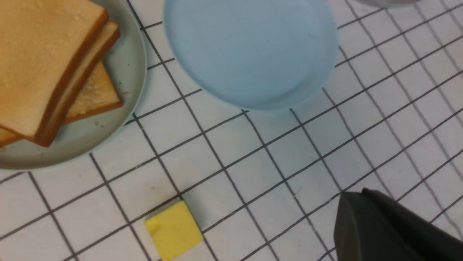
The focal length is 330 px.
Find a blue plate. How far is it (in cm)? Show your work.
Location: (249, 50)
Endpoints: (173, 55), (337, 55)
Size in the image = 337 - 173 = 164 px
Real size: about 17.7 cm
Distance = focal length * real size / size in the image = 330 * 17.7 / 164 = 35.6 cm
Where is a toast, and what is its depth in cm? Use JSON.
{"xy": [39, 61], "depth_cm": 23.9}
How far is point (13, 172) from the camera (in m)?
0.254
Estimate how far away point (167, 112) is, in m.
0.310
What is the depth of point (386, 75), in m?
0.388
